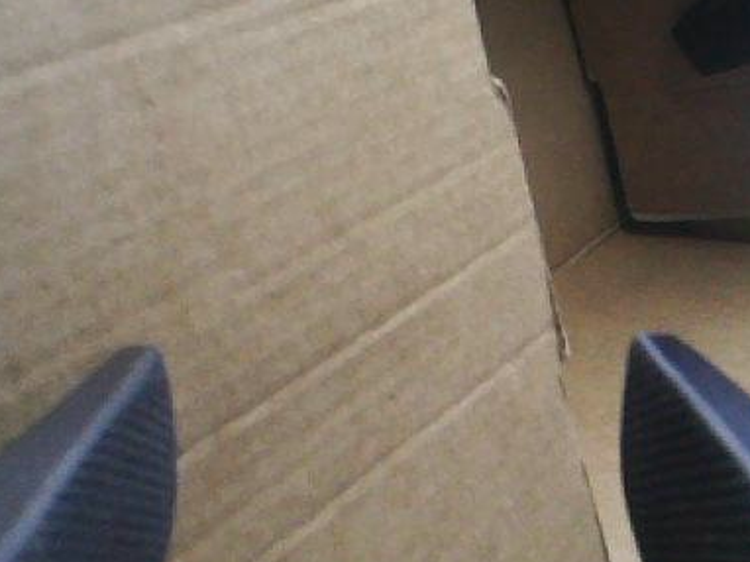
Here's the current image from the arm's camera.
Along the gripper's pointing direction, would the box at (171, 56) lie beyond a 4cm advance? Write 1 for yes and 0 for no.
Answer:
0
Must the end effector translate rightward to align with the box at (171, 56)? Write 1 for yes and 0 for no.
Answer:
0
